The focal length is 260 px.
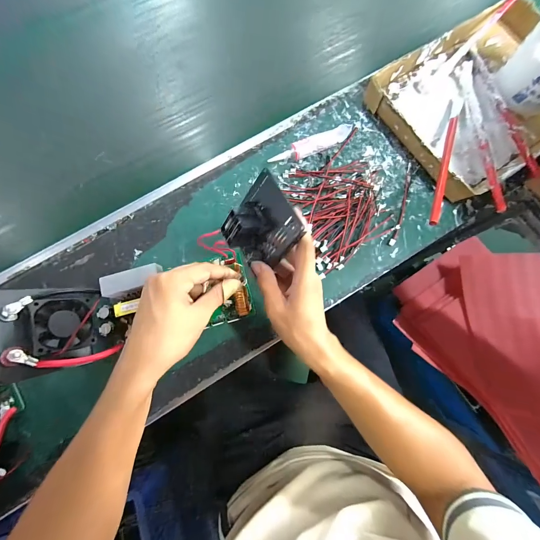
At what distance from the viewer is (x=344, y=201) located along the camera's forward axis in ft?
1.239

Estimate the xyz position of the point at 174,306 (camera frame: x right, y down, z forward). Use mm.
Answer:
(-87, 33, 236)

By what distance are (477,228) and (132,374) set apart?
631mm

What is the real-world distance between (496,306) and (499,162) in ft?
1.850

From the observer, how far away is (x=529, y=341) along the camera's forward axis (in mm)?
794

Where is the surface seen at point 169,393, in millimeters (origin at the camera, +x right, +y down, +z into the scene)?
(-131, 161, 338)

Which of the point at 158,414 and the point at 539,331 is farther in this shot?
the point at 539,331

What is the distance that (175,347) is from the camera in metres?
0.238

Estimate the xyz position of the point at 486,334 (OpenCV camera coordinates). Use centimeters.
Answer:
(69.1, 20.7, 82.9)

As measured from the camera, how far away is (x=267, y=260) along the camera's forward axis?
30.3 cm

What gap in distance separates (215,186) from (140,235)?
13.3 centimetres

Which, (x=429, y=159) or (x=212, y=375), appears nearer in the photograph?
(x=212, y=375)

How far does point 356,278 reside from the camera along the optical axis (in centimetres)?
36.9

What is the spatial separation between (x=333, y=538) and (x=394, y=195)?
430 millimetres

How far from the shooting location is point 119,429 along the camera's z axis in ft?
0.731

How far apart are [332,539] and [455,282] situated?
0.794m

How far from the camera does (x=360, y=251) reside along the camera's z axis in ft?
1.226

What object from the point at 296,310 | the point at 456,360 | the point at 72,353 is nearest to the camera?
the point at 296,310

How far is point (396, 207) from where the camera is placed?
38.8 cm

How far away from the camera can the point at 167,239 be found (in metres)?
0.379

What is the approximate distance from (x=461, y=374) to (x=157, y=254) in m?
0.851

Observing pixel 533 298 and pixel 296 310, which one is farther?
pixel 533 298

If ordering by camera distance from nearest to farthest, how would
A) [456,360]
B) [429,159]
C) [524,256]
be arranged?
[429,159] → [456,360] → [524,256]
